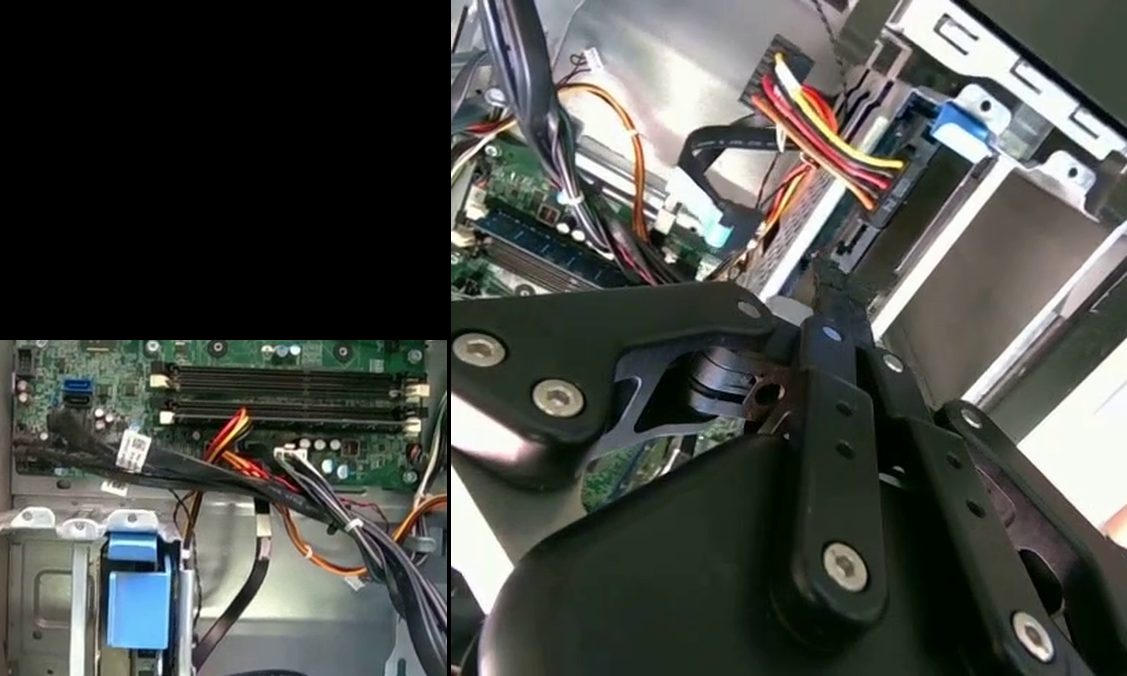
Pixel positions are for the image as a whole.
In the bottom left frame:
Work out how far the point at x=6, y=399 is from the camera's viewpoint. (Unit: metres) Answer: 0.298 metres
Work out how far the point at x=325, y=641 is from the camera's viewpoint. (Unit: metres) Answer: 0.363 metres
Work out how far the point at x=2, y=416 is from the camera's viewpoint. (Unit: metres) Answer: 0.292 metres
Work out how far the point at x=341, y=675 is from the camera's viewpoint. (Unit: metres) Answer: 0.365 metres
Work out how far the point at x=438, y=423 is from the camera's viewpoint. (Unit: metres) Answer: 0.342 metres
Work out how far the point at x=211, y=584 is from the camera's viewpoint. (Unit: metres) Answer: 0.350 metres
